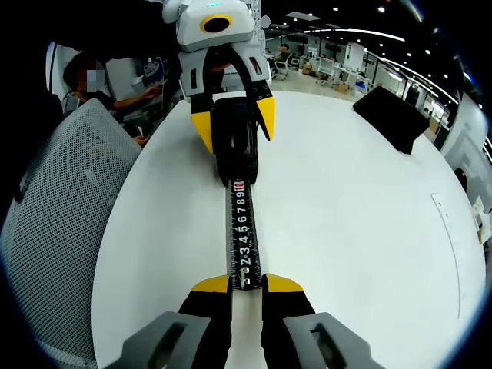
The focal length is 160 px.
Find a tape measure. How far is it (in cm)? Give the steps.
Pixel: (243, 242)
Endpoints: (228, 235), (255, 233)
Span in pixels = √((255 - 228)² + (235 - 233)²) = 27 px
Physical span ≈ 2.4 cm
Distance = focal length · physical span / span in pixels = 160 · 2.4 / 27 = 14.2 cm
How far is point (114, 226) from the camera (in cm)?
15.3
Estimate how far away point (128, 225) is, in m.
0.155
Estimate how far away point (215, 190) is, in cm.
18.6
